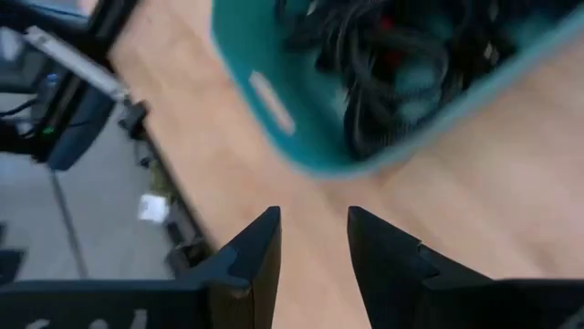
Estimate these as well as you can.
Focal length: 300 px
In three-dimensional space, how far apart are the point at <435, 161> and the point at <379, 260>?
19 cm

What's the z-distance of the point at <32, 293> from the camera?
3 cm

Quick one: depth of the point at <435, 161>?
24 cm

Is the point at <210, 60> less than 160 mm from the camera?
No

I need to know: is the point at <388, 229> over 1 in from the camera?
Yes

